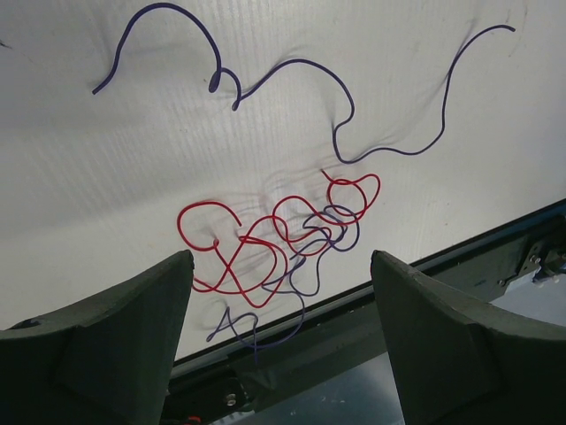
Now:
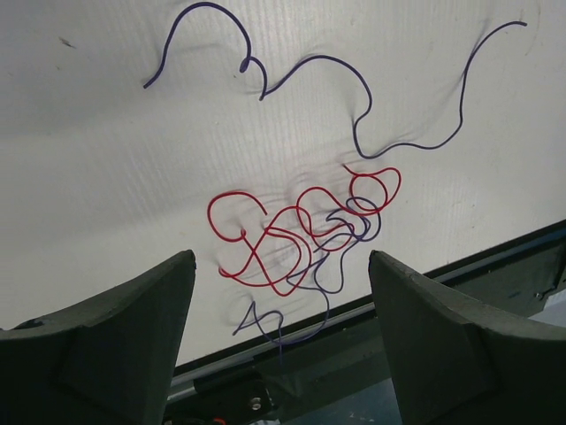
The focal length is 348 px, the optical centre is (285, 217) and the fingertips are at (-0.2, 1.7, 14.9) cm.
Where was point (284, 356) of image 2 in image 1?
[259, 353]
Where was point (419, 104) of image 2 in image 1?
[402, 107]
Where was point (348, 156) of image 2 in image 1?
[327, 161]
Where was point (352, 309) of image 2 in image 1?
[324, 304]
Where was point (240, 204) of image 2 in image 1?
[213, 214]
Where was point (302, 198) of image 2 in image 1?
[279, 207]
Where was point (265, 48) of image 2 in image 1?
[239, 49]
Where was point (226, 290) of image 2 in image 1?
[200, 297]
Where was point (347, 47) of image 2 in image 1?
[328, 48]
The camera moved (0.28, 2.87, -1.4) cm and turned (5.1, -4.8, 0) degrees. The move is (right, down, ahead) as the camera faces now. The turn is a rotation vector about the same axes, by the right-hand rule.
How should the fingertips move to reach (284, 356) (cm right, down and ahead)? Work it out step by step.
In image 1: (259, 353)
Lens distortion: small
With the camera's turn undone = (259, 353) rotated by (-5.1, 4.8, 0) degrees = (288, 390)
Disparity in y = 390 − 356 = 34 px
Pixels from centre = 390 − 217 = 173 px
Depth = (focal length × move down − pixels from centre × move ahead) ÷ disparity = (348 × 2.87 − 173 × (-1.4)) ÷ 34 = (998.76 − (-242.2)) ÷ 34 = 1240.96 ÷ 34 = 36.5 cm
Right of the camera = (x − centre x) × depth ÷ focal length = (284 − 285) × 36.5 ÷ 348 = -0.1 cm
Down from the camera = (y − centre y) × depth ÷ focal length = (356 − 217) × 36.5 ÷ 348 = 14.6 cm
From the fingertips = (right, down, depth) − fingertips = (-0.1, 14.6, 36.5) − (-0.2, 1.7, 14.9) = (0.1, 12.9, 21.6) cm
Would the fingertips close on that exact spot? no
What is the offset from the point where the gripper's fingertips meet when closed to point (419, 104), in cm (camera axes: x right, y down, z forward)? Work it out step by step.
In image 1: (402, 107)
Lens distortion: small
With the camera's turn undone = (402, 107) rotated by (-5.1, 4.8, 0) degrees = (432, 137)
Disparity in y = 137 − 104 = 33 px
Pixels from centre = 137 − 217 = -80 px
Depth = (focal length × move down − pixels from centre × move ahead) ÷ disparity = (348 × 2.87 − (-80) × (-1.4)) ÷ 33 = (998.76 − 112) ÷ 33 = 886.76 ÷ 33 = 26.9 cm
Right of the camera ≈ 10.5 cm
Down from the camera ≈ -8.9 cm
From the fingertips = (right, down, depth) − fingertips = (10.5, -8.9, 26.9) − (-0.2, 1.7, 14.9) = (10.7, -10.6, 12.0) cm
Would the fingertips close on that exact spot? no
